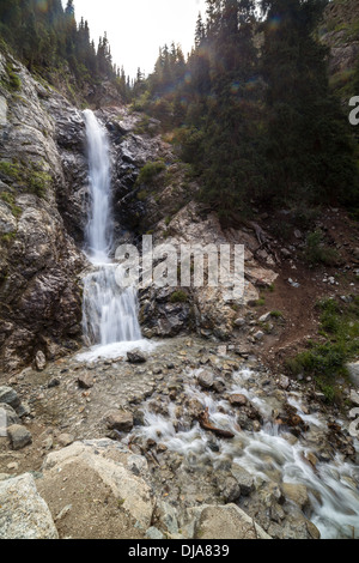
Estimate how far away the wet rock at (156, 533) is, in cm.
285.3
